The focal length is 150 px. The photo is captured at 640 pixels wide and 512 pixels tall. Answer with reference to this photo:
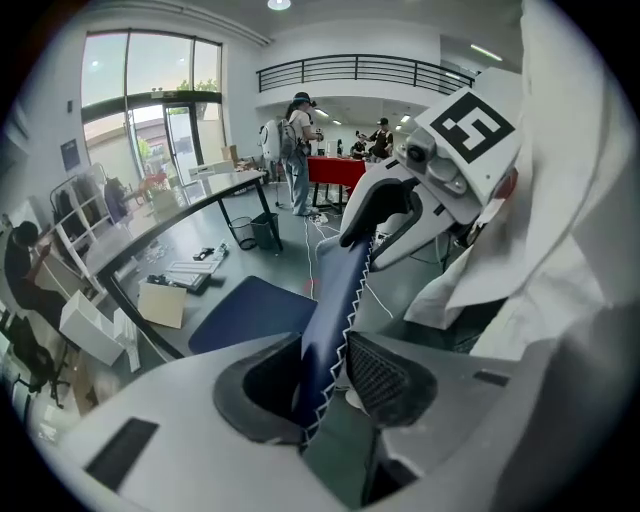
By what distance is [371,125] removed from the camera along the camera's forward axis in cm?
464.6

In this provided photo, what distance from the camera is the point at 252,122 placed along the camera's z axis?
12.120 ft

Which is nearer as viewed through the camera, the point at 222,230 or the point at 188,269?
the point at 188,269

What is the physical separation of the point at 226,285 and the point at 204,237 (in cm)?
105.3

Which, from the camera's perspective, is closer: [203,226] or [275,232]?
[275,232]

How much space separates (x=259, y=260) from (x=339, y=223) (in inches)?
43.88

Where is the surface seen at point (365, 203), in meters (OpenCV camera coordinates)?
(0.047, -0.058, 0.158)

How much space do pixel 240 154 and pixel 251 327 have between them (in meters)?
5.249

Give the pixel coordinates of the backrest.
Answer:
(335, 301)

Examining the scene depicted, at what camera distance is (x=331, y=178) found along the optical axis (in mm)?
1836

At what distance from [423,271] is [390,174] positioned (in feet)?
4.992

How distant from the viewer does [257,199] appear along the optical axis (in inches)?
108.36

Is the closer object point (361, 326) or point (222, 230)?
point (361, 326)

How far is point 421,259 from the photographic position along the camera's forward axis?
1469 millimetres

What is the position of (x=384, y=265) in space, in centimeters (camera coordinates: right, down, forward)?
(6.0, 0.9, 14.2)

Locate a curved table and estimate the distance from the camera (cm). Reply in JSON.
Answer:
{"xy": [190, 210], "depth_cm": 54.4}

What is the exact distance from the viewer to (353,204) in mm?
166

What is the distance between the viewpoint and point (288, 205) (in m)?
2.449

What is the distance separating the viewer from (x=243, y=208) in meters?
2.433
